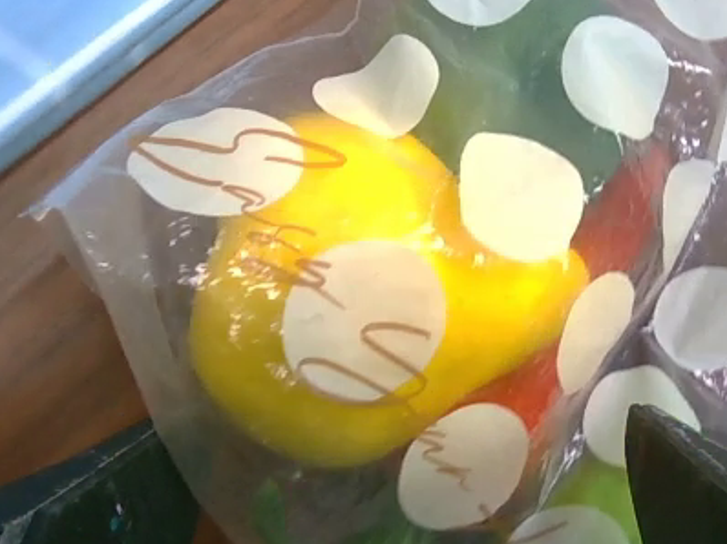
<question>Camera distance of the yellow fruit at (340, 320)?
[1] 18.3 centimeters [2] 12.0 centimeters</question>
<answer>[2]</answer>
<question>What depth does the camera see the spot at pixel (280, 528) at?
[1] 13.4 centimeters [2] 23.9 centimeters</question>
<answer>[1]</answer>
<question>The spot at pixel (596, 174) to the spot at pixel (115, 203), how far?
[1] 5.8 centimeters [2] 9.0 centimeters</question>
<answer>[2]</answer>
<question>I want to know how far the yellow fruit at (340, 320) is from the spot at pixel (50, 84).
[1] 4.8 centimeters [2] 1.2 centimeters [3] 2.4 centimeters [4] 9.5 centimeters</question>
<answer>[4]</answer>
<question>Range to the spot at pixel (461, 86)?
[1] 8.4 centimeters [2] 4.9 centimeters [3] 14.3 centimeters</question>
<answer>[3]</answer>
